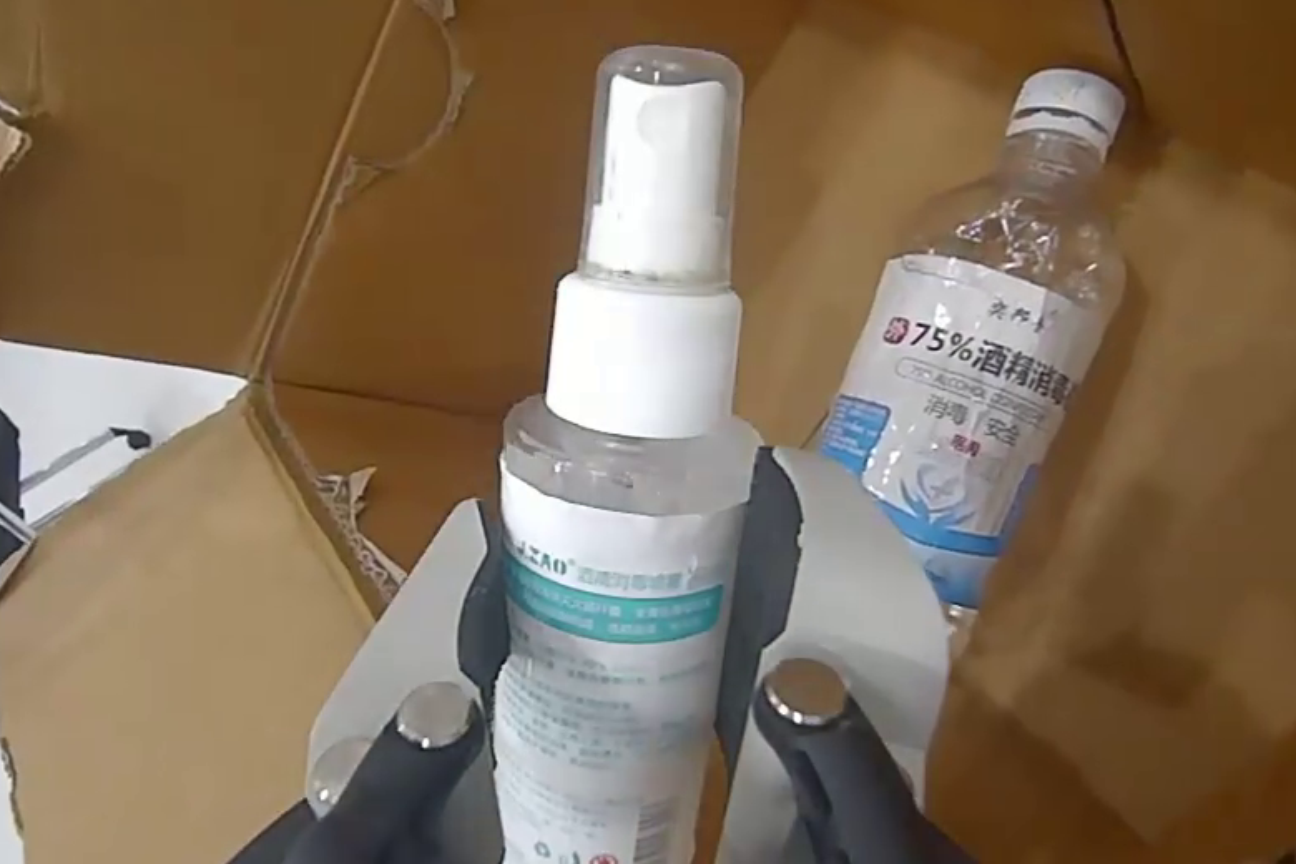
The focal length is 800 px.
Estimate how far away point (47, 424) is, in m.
2.71
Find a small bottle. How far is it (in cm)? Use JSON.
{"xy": [627, 469], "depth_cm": 10.8}
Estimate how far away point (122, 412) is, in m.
2.35
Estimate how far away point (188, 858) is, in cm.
20.2
